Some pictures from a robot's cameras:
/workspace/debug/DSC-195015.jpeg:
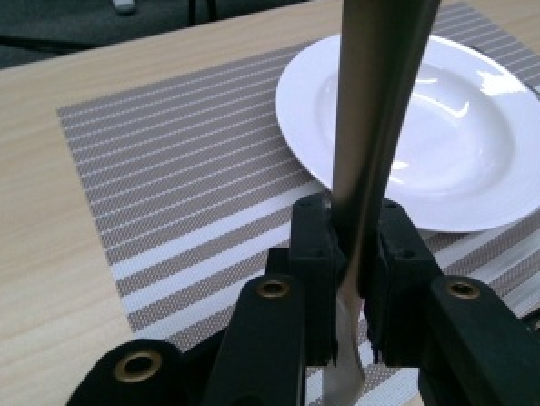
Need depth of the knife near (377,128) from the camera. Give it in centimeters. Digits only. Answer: 6.6
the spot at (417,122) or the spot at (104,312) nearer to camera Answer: spot at (104,312)
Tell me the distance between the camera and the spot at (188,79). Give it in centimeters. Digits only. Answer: 35.0
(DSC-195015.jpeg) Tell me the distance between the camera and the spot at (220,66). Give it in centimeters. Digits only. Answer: 36.2
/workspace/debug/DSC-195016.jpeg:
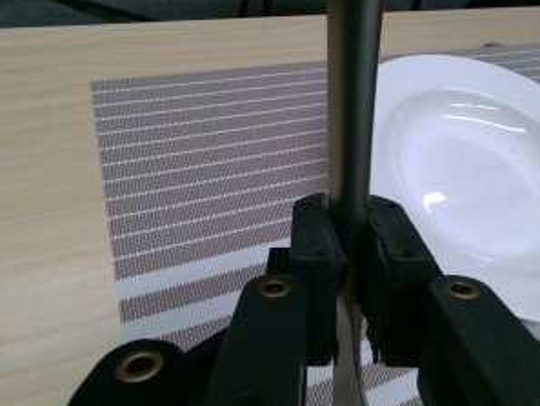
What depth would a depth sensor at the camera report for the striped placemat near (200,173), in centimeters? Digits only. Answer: 24.9
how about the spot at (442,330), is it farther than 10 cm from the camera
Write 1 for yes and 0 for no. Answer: 0
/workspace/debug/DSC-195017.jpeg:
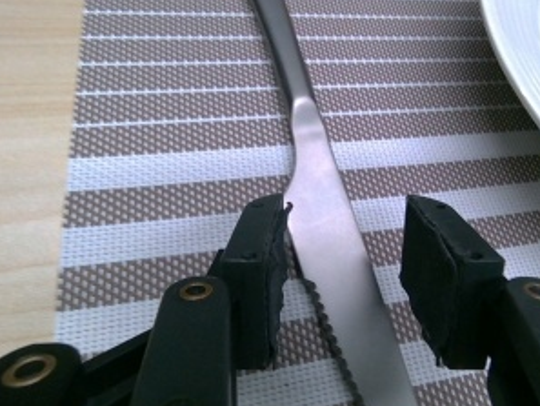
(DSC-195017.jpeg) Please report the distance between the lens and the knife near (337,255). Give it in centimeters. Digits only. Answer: 11.6
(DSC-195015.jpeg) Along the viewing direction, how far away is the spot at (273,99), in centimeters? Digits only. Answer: 33.7
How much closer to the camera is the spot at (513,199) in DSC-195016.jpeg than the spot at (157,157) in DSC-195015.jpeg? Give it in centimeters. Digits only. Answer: 4.1
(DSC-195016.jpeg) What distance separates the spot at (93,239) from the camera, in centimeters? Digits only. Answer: 21.8
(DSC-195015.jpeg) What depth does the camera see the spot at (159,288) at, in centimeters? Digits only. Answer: 23.8
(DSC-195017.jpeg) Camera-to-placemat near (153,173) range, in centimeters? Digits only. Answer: 12.4
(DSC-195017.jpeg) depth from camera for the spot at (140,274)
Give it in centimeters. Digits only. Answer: 11.0
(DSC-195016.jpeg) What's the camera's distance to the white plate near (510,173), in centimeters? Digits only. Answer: 26.8
